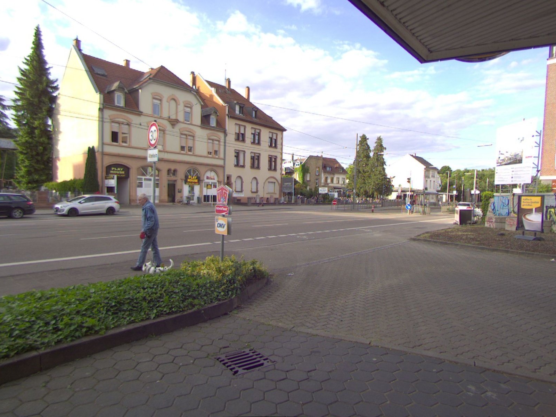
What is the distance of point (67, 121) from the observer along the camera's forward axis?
36.1 metres

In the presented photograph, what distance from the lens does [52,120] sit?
38856 millimetres

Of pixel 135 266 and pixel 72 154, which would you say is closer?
pixel 135 266

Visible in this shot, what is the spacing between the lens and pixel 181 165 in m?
39.5

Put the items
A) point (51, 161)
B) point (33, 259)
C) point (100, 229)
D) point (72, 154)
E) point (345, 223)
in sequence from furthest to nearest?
point (51, 161)
point (72, 154)
point (345, 223)
point (100, 229)
point (33, 259)

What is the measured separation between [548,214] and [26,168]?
47.4 m

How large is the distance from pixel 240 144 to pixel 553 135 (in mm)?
34075

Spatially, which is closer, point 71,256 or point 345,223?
point 71,256

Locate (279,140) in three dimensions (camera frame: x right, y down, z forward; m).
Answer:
(0.23, -10.17, 53.51)

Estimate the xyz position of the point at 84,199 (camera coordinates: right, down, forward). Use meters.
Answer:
(-13.87, -0.58, 24.08)

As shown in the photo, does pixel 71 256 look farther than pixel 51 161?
No

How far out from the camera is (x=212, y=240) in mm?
12449

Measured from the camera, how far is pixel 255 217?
22.8 metres

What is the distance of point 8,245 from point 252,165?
130 ft

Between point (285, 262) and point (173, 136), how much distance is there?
1306 inches

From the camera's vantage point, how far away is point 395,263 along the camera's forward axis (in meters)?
8.66

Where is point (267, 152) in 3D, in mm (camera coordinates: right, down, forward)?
(-1628, -8122, 51315)

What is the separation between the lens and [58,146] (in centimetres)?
3802

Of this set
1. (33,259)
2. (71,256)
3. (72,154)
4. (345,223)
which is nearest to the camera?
(33,259)

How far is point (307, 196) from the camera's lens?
64299 mm

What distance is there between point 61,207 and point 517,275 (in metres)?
25.4

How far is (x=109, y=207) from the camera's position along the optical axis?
25.7 metres

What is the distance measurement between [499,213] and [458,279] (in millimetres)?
14853
